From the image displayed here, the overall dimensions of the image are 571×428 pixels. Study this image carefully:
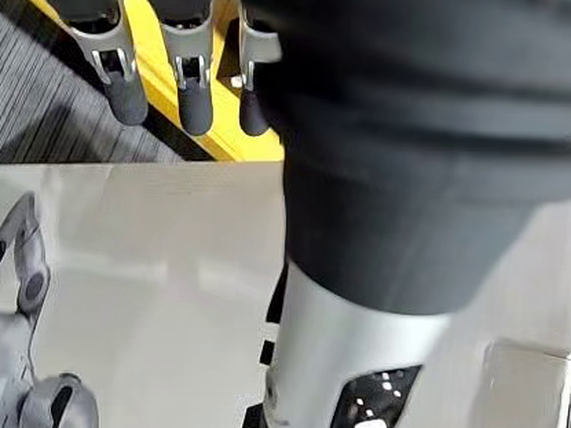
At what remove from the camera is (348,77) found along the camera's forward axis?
62mm

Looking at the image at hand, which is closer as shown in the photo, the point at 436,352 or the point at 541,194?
the point at 541,194

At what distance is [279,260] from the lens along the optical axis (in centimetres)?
24.9

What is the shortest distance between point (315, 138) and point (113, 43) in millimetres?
92

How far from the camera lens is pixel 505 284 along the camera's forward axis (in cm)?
18.9

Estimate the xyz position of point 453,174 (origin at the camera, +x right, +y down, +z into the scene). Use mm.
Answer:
(25, -6, 64)

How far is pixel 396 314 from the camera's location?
0.077 m

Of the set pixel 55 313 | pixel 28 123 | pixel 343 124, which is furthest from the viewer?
pixel 28 123

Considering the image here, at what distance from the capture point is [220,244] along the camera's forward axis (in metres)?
0.278

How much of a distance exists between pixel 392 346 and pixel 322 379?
0.017 m

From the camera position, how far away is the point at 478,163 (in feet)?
0.209

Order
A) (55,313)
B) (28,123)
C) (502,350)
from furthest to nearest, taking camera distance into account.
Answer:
(28,123), (55,313), (502,350)

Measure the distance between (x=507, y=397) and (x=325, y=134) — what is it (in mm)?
160

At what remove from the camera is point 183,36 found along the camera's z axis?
0.478 feet

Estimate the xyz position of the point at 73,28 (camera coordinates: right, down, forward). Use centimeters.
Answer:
(-6.2, -5.5, 11.9)

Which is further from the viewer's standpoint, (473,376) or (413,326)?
(473,376)

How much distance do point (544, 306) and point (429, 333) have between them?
12.7cm

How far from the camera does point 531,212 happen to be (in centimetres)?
7.2

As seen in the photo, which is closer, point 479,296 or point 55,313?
point 479,296

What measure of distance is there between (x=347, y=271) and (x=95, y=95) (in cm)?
76.1

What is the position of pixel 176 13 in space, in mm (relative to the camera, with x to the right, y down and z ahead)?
(-35, -65, 134)

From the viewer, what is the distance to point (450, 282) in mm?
75

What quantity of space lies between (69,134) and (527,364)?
710mm
